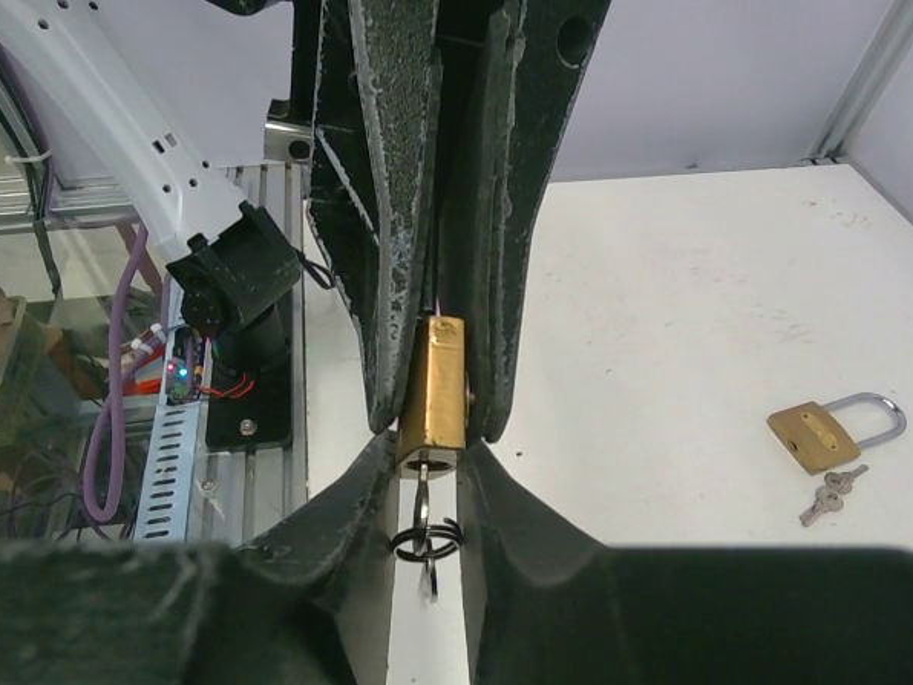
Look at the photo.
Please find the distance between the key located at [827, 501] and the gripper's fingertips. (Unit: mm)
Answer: 449 mm
